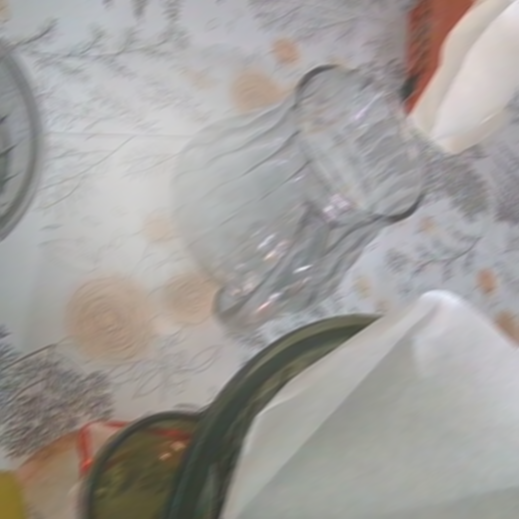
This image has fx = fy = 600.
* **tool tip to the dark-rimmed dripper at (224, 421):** 17 millimetres
